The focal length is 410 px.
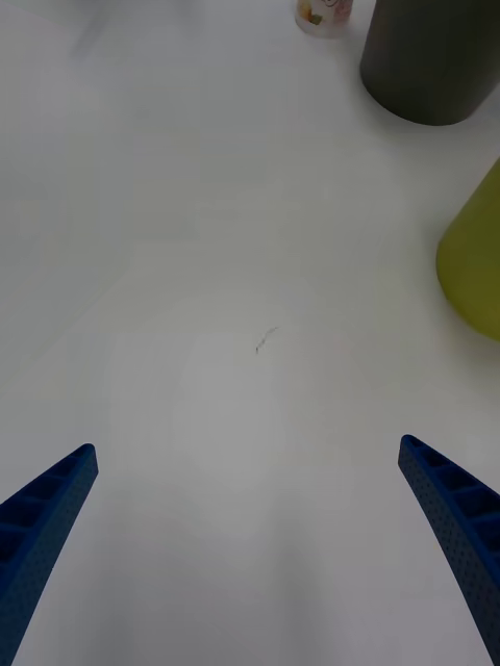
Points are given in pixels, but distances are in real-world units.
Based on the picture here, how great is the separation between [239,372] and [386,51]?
39.6cm

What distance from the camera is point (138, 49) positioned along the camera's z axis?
0.481 metres

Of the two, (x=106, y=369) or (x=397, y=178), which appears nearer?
(x=106, y=369)

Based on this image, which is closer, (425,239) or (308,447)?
(308,447)

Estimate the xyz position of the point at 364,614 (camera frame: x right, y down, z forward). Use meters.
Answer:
(0.085, 0.200, 0.290)

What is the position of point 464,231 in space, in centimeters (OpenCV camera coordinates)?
(19.3, -9.3, 36.0)

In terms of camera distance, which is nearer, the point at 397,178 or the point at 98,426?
the point at 98,426

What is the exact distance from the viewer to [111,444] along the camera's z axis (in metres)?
0.313

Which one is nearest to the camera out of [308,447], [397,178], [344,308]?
[308,447]

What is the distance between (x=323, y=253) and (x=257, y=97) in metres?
0.219

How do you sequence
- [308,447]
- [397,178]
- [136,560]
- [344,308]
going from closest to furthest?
[136,560] < [308,447] < [344,308] < [397,178]

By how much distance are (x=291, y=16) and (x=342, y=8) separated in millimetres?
69

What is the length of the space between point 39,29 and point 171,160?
0.252 meters

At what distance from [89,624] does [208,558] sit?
86mm

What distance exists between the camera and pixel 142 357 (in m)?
0.342

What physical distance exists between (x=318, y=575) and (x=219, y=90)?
0.499 metres

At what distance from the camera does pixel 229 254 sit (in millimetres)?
390

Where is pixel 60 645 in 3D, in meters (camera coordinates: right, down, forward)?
(-0.118, 0.199, 0.260)

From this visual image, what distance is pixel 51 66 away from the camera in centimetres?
45.8

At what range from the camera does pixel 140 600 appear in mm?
276

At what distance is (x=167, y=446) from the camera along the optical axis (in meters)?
0.317

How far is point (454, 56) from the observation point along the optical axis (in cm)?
41.3

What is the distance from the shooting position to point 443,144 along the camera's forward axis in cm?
48.8
